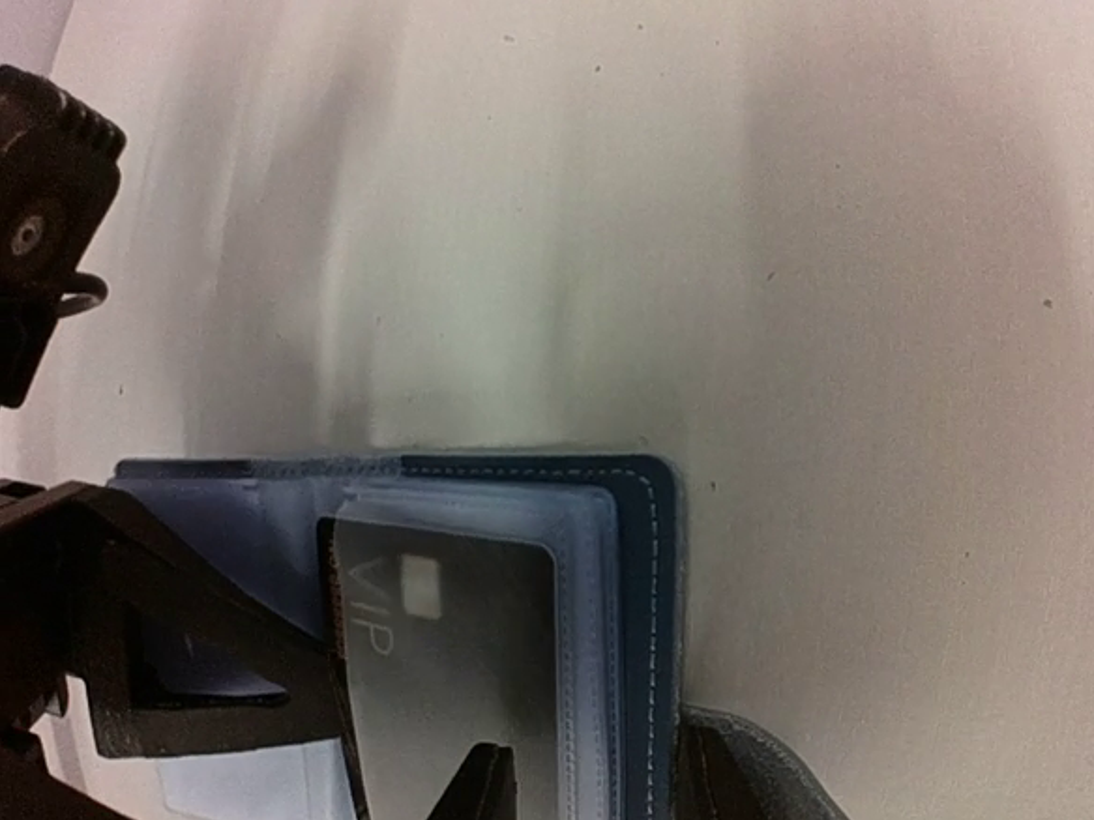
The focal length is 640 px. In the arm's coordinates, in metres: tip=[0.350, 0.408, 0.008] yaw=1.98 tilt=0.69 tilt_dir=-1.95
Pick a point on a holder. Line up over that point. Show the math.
Holder: pixel (647, 592)
Going straight down, the gripper lands at: (586, 764)
Error right in the image ≈ 0.008 m
Error up in the image ≈ 0.029 m
Image right, in the arm's axes = (cos(yaw), sin(yaw)) = (cos(1.98), sin(1.98)) = (-0.398, 0.917)
Image up, in the arm's axes = (-sin(yaw), cos(yaw)) = (-0.917, -0.398)
Move = error right · image right + error up · image up = 0.008 · (-0.398, 0.917) + 0.029 · (-0.917, -0.398) = (-0.030, -0.004) m
Goal = tip + move = (0.350, 0.408) + (-0.030, -0.004) = (0.320, 0.404) m
Distance to move = √((-0.030)² + (-0.004)²) = 0.030 m
Lined up before the move (within 0.02 m)? 0.030 ≥ 0.02, so no
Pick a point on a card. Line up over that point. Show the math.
Card: pixel (446, 665)
Going straight down, the gripper lands at: (586, 764)
Error right in the image ≈ -0.028 m
Error up in the image ≈ 0.012 m
Image right, in the arm's axes = (cos(yaw), sin(yaw)) = (cos(1.98), sin(1.98)) = (-0.398, 0.917)
Image up, in the arm's axes = (-sin(yaw), cos(yaw)) = (-0.917, -0.398)
Move = error right · image right + error up · image up = -0.028 · (-0.398, 0.917) + 0.012 · (-0.917, -0.398) = (0.000, -0.030) m
Goal = tip + move = (0.350, 0.408) + (0.000, -0.030) = (0.350, 0.378) m
Distance to move = √(0.000² + (-0.030)²) = 0.030 m
Lined up before the move (within 0.02 m)? 0.030 ≥ 0.02, so no
